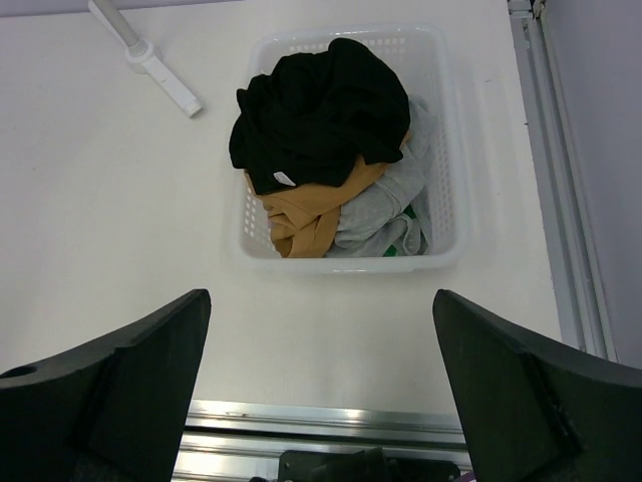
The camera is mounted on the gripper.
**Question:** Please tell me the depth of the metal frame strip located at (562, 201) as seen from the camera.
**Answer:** 53.5 cm.

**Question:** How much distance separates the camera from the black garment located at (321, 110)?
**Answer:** 42.4 cm.

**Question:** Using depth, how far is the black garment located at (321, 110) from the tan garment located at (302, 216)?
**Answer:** 11.6 cm.

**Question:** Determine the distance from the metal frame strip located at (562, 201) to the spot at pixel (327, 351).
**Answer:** 37.9 cm.

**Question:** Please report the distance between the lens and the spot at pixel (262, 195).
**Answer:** 46.1 cm.

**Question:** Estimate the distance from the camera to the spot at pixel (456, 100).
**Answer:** 60.2 cm.

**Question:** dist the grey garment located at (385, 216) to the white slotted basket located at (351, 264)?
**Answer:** 7.5 cm.

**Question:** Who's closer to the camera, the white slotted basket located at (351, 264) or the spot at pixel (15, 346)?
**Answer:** The white slotted basket located at (351, 264).

